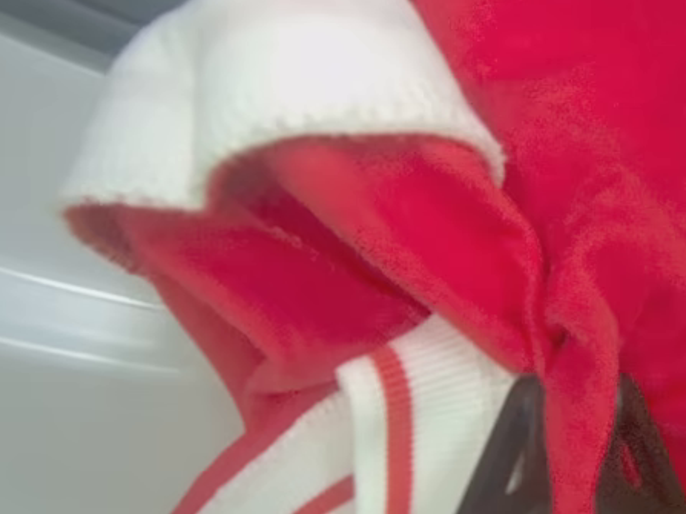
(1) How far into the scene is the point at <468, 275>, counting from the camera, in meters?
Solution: 0.091 meters.
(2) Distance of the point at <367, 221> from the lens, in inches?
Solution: 3.5 inches.
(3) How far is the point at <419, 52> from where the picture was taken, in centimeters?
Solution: 9.4 centimeters.
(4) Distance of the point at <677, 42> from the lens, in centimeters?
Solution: 10.7 centimeters.
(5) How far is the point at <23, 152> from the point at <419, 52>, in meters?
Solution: 0.121 meters.
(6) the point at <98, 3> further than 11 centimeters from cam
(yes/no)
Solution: Yes.
